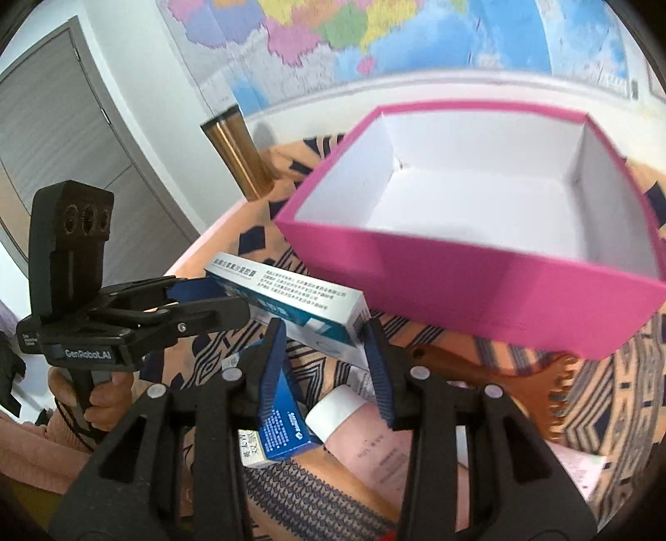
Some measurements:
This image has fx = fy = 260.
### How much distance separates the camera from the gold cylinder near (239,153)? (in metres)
0.425 m.

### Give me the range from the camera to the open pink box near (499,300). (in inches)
4.8 in.

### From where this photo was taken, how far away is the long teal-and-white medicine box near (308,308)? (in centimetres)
12.6 cm.

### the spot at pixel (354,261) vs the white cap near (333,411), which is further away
The spot at pixel (354,261).

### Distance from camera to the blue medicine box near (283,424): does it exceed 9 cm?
Yes.

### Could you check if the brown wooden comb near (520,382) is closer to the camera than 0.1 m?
No.

